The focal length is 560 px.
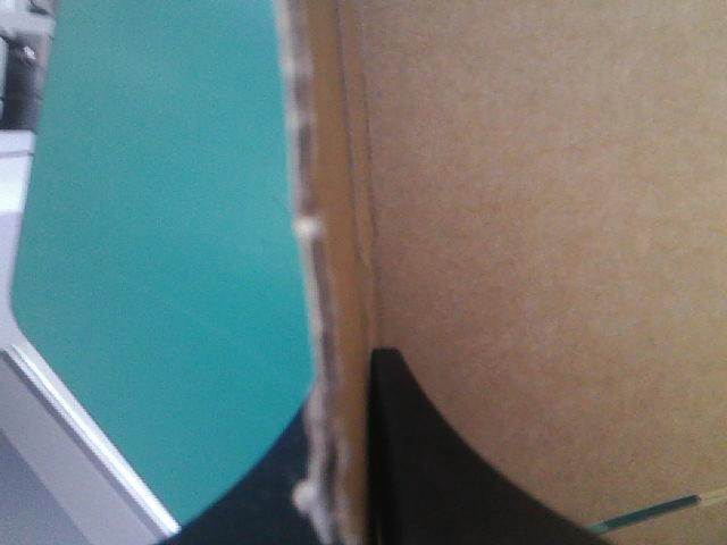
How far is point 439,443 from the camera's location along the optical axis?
0.265ft

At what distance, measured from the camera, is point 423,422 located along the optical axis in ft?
0.28

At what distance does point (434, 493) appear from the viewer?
2.67 inches

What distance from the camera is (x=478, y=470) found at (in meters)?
0.07

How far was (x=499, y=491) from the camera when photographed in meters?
0.07

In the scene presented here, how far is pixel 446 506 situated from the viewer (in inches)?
2.55

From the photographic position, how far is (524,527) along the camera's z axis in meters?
0.06

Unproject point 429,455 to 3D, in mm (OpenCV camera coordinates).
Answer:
(10, 29, 77)

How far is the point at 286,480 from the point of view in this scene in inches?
2.83

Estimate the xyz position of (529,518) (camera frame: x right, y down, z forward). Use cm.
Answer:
(1.8, 3.0, 6.1)

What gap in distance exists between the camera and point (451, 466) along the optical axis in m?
0.07
